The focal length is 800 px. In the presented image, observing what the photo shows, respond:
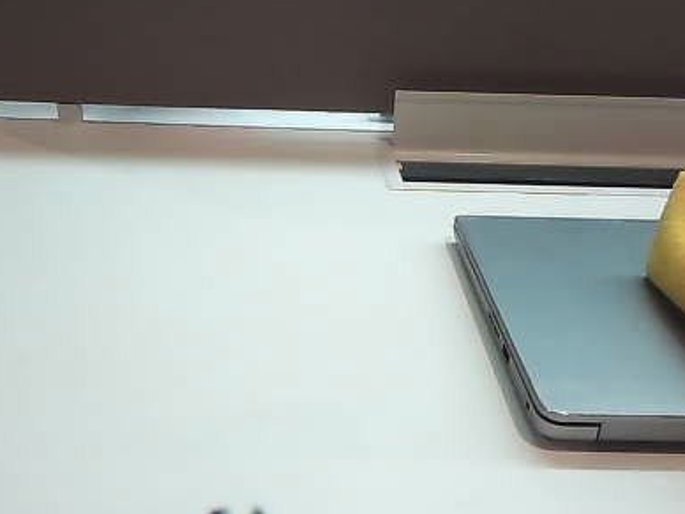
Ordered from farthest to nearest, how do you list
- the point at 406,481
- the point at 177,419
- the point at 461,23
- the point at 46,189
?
the point at 461,23 > the point at 46,189 > the point at 177,419 > the point at 406,481

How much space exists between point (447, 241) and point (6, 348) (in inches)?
11.89

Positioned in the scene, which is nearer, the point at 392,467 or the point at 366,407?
the point at 392,467

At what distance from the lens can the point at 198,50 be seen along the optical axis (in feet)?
2.44

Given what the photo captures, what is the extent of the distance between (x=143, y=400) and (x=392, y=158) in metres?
0.39

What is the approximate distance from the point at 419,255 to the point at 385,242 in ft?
0.09

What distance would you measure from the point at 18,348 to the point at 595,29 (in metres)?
0.58

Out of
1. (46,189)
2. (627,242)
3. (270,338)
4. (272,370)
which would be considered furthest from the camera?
(46,189)

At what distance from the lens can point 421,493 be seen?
1.153ft

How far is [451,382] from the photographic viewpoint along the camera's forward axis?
42.4cm

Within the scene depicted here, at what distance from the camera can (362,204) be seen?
24.79 inches

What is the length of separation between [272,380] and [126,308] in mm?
112

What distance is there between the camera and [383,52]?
74.9cm

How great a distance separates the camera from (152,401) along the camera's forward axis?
0.40 meters

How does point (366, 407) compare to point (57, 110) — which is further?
point (57, 110)

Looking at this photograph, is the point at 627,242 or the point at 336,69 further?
the point at 336,69

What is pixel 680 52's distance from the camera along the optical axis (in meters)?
0.76

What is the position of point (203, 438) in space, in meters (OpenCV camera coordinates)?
(-0.064, 0.084, 0.374)

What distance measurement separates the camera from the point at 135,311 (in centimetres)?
47.0

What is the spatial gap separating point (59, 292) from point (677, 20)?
59.8 centimetres

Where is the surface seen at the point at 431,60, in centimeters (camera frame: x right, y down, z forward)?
(8.5, -18.6, 75.6)

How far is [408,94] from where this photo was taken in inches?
28.96

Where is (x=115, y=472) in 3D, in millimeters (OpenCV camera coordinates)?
(-99, 94, 351)
